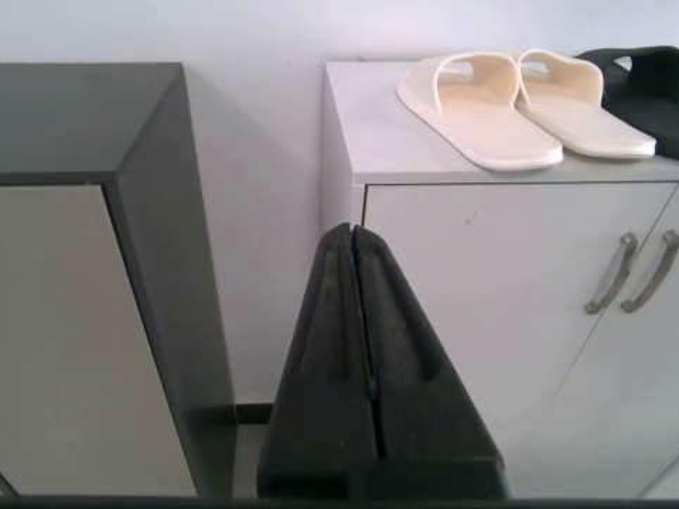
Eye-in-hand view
Question: Looking at this photo, what's the depth of pixel (x=665, y=328)? No need to be exact. Tell me briefly.
Answer: That's 568 mm.

Question: depth of the cream slippers at (x=521, y=105)
No need to be exact. Tell me briefly.
Answer: Close to 490 mm.

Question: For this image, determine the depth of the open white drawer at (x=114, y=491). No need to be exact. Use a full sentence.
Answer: This image doesn't seem to have an open white drawer in it.

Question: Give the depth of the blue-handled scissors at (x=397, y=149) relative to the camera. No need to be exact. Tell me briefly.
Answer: I can't find the blue-handled scissors in this picture.

